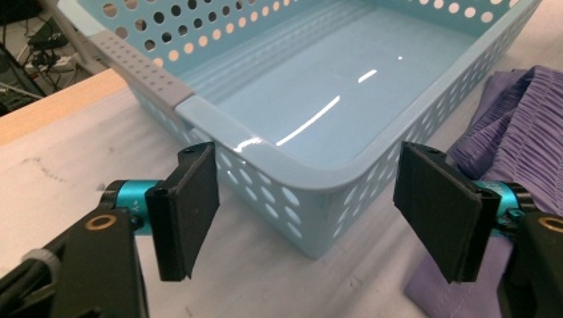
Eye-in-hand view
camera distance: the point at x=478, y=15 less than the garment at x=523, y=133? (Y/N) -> N.
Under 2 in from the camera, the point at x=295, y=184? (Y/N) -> N.
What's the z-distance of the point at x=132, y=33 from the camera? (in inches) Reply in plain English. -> The range from the camera to the point at x=132, y=33 is 8.1 in.
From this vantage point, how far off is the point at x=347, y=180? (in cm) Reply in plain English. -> The distance between the lens and the point at x=347, y=180 is 8.0 cm.
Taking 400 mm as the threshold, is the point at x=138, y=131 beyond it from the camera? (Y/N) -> N.
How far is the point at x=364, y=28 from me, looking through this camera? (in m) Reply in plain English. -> From where the picture was taken, the point at x=364, y=28 is about 0.301 m away.
